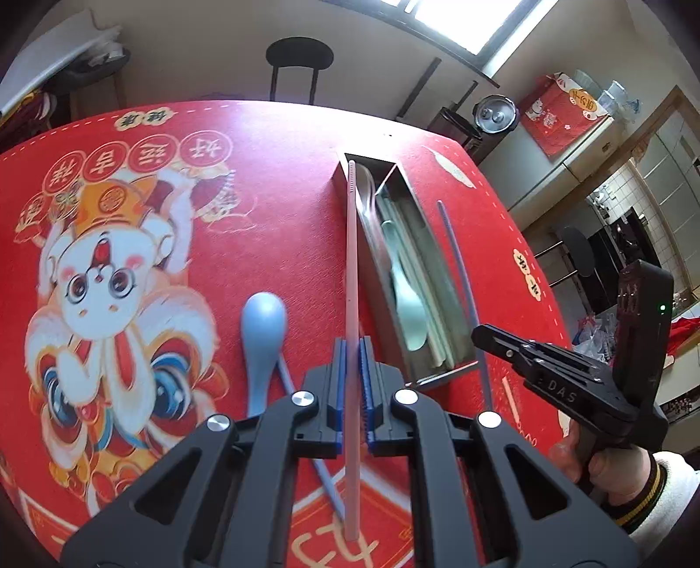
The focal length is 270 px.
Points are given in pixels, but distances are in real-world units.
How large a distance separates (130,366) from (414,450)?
8.47 inches

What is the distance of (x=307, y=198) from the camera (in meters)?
0.308

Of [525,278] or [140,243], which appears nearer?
[140,243]

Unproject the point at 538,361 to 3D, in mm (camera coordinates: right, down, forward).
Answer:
(116, 50, 131)

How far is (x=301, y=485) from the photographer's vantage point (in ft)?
0.551

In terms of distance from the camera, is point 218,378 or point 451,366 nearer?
point 218,378

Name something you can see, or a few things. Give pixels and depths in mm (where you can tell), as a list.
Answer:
- pink chopstick (352, 271)
- blue spoon (263, 341): 195 mm

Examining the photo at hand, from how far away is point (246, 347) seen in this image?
0.193m

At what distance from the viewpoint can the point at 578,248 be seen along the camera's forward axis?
0.883 metres

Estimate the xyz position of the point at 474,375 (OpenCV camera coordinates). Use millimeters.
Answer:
(150, 114, 287)

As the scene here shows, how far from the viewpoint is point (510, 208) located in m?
1.573

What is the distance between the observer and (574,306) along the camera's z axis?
228.2 centimetres

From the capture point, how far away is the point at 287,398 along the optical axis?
0.257 ft

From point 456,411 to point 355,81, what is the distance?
1.357 meters

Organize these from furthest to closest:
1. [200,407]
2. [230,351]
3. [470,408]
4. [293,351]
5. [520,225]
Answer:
[520,225]
[470,408]
[293,351]
[230,351]
[200,407]

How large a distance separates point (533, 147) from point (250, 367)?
6.410 feet

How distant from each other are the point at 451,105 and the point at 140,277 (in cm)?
174.3

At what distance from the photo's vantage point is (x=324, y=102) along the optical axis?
3.648 ft
